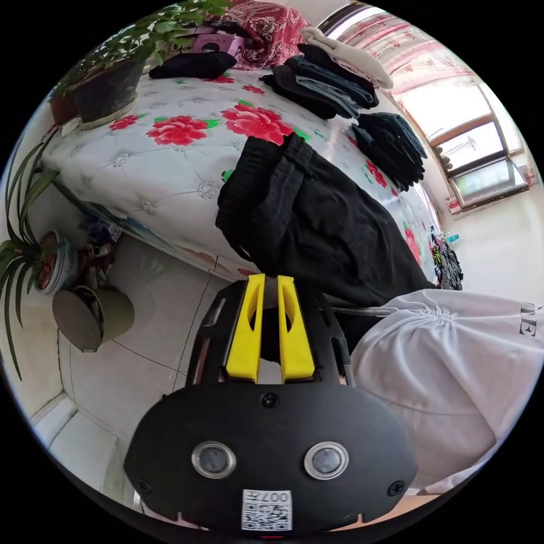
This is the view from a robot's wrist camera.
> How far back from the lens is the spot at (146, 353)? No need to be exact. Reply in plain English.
72 centimeters.
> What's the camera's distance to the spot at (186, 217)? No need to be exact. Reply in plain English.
About 23 centimeters from the camera.
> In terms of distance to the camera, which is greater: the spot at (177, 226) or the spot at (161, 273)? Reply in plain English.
The spot at (161, 273) is further away.
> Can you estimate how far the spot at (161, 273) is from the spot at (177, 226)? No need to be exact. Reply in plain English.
About 82 centimeters, straight-line.
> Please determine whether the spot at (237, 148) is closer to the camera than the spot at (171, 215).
No.
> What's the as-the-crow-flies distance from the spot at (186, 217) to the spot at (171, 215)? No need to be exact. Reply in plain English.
I'd say 3 centimeters.
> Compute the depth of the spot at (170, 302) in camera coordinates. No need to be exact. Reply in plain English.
86 centimeters.
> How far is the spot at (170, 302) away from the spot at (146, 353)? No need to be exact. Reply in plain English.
Estimated: 37 centimeters.
